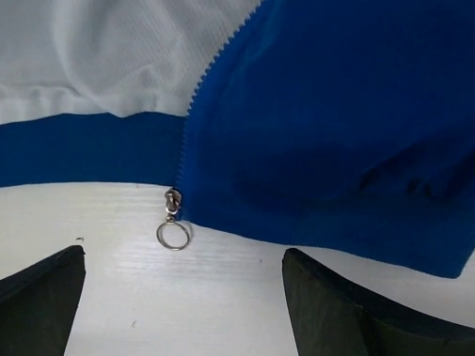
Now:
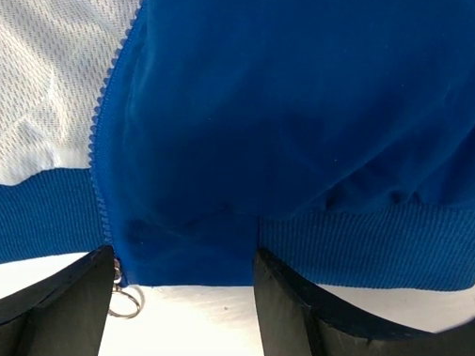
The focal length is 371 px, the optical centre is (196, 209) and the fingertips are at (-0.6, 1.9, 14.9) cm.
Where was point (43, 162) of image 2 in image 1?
[149, 104]
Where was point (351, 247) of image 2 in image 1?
[373, 224]
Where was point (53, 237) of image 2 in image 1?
[136, 166]
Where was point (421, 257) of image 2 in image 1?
[421, 242]
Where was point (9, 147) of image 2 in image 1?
[129, 86]
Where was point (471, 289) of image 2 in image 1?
[456, 278]
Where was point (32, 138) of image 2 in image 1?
[148, 83]
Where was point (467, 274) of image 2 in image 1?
[455, 264]
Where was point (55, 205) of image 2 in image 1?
[145, 141]
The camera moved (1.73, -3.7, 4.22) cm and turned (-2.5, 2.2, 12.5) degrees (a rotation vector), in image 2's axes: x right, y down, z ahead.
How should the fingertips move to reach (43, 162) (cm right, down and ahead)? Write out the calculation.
Match in image 1: (149, 104)
Lens distortion: small
With the camera's turn undone = (149, 104) rotated by (2.5, -2.2, -12.5) degrees = (110, 100)
Disparity in x = 110 - 43 = 67 px
Pixels from centre = 110 - 196 = -86 px
Depth = (focal length × move right - pixels from centre × move ahead) / disparity = (371 × 1.73 - (-86) × 4.22) / 67 = (641.83 - (-362.92)) / 67 = 1004.75 / 67 = 15.0 cm
Right of the camera = (x - centre x) × depth / focal length = (43 - 196) × 15.0 / 371 = -6.2 cm
Down from the camera = (y - centre y) × depth / focal length = (162 - 209) × 15.0 / 371 = -1.9 cm
From the fingertips = (right, down, depth) - fingertips = (-6.2, -1.9, 15.0) - (-0.6, 1.9, 14.9) = (-5.6, -3.8, 0.1) cm
Between the fingers? no
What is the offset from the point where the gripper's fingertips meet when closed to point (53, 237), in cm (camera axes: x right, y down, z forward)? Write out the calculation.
Match in image 1: (136, 166)
Lens distortion: small
With the camera's turn undone = (136, 166) rotated by (2.5, -2.2, -12.5) degrees = (111, 165)
Disparity in y = 165 - 237 = -72 px
Pixels from centre = 165 - 209 = -44 px
Depth = (focal length × move down - pixels from centre × move ahead) / disparity = (371 × (-3.7) - (-44) × 4.22) / (-72) = (-1372.7 - (-185.68)) / (-72) = -1187.02 / (-72) = 16.5 cm
Right of the camera = (x - centre x) × depth / focal length = (53 - 196) × 16.5 / 371 = -6.4 cm
Down from the camera = (y - centre y) × depth / focal length = (237 - 209) × 16.5 / 371 = 1.2 cm
From the fingertips = (right, down, depth) - fingertips = (-6.4, 1.2, 16.5) - (-0.6, 1.9, 14.9) = (-5.8, -0.7, 1.6) cm
Between the fingers? no
